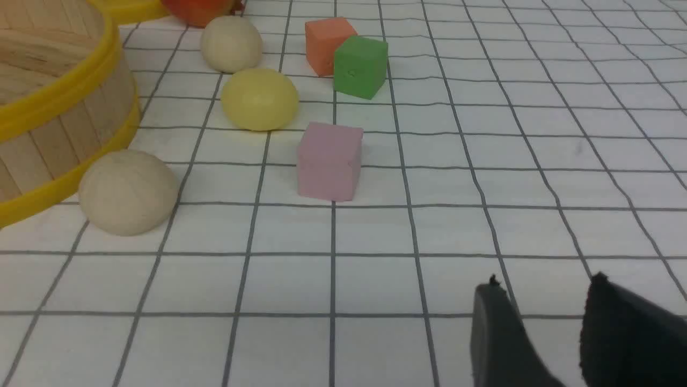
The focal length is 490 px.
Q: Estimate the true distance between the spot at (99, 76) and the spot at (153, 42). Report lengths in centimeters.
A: About 15.5 centimeters.
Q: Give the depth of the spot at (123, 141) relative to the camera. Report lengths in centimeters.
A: About 33.2 centimeters from the camera.
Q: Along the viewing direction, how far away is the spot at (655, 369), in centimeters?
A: The depth is 8.3 centimeters.
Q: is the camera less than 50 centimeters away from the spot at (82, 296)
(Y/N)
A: Y
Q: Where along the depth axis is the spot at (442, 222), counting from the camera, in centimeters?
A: It's roughly 28.0 centimeters from the lens.
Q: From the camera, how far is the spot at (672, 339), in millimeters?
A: 85 millimeters.
